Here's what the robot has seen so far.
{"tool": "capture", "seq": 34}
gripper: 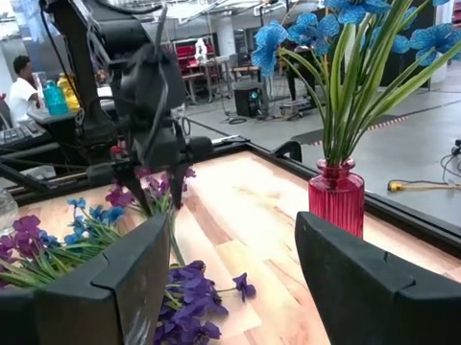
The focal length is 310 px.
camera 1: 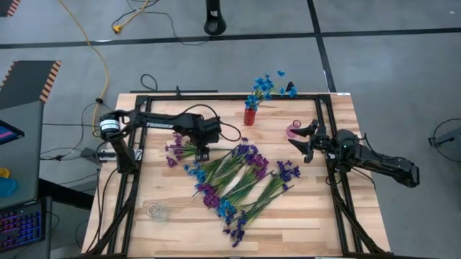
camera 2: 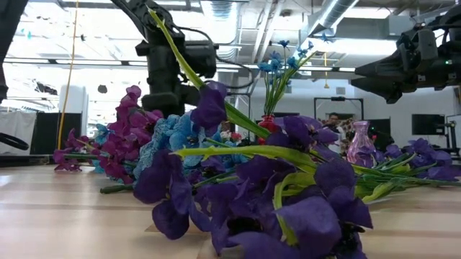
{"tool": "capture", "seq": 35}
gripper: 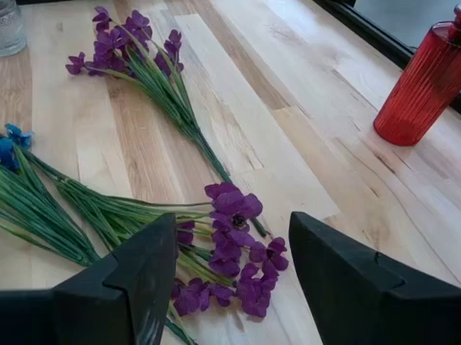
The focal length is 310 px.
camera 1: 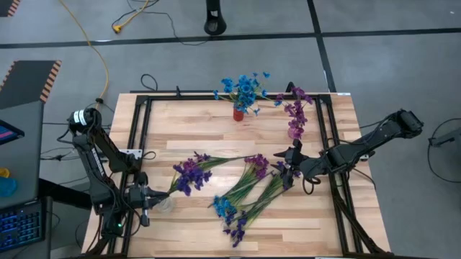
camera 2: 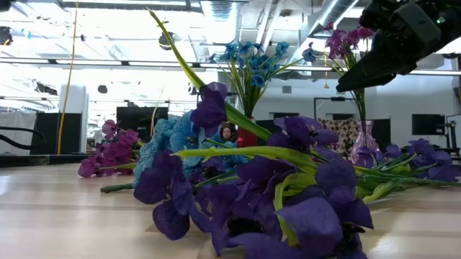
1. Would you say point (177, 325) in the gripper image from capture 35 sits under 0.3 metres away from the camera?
yes
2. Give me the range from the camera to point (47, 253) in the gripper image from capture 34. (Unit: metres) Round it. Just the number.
0.41
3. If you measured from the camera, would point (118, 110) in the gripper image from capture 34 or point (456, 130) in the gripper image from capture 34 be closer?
point (118, 110) in the gripper image from capture 34
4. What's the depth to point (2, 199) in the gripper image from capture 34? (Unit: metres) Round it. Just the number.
0.53
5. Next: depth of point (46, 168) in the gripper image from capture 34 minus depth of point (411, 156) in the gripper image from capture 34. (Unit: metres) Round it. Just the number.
-2.42
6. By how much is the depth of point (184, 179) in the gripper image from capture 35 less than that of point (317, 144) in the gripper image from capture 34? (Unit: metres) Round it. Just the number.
3.57
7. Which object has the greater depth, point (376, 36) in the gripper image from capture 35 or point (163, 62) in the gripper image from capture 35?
point (376, 36) in the gripper image from capture 35
